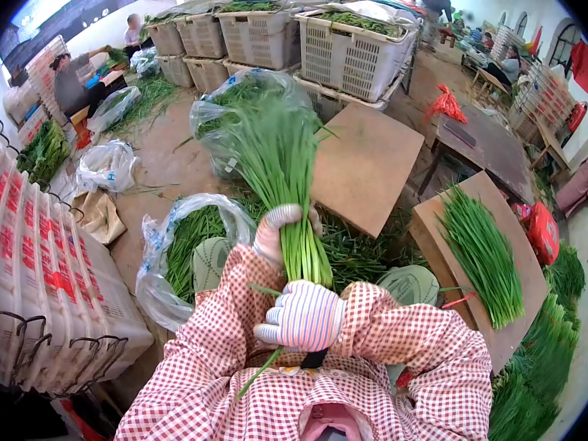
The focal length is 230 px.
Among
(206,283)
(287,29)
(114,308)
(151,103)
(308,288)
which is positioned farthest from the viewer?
(151,103)

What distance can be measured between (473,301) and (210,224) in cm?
93.7

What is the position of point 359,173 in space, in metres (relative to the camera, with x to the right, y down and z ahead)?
(0.201, -0.144, 0.663)

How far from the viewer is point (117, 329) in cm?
50.5

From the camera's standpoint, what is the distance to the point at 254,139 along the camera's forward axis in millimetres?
369

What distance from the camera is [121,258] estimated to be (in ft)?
2.94

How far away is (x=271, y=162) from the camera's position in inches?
13.75

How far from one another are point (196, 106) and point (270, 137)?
2.201 feet

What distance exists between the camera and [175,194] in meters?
1.11

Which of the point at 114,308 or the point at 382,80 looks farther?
the point at 382,80

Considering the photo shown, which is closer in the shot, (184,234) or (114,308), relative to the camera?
(114,308)

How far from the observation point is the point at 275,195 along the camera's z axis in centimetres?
33.7

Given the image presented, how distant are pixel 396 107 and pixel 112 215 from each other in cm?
201.1

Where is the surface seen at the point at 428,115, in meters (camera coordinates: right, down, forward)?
(1.102, -0.866, 1.472)

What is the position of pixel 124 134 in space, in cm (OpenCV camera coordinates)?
(-141.0, -71.6, 138.6)

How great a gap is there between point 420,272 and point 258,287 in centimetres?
37.7

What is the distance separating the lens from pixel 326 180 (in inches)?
25.78

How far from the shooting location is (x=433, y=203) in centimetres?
57.4

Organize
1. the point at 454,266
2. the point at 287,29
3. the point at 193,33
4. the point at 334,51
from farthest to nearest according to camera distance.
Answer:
the point at 193,33 > the point at 287,29 > the point at 334,51 > the point at 454,266

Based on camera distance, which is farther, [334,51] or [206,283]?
[334,51]

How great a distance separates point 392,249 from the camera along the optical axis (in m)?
0.93

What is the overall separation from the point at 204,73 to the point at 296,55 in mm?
734

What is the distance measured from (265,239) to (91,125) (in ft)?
8.77
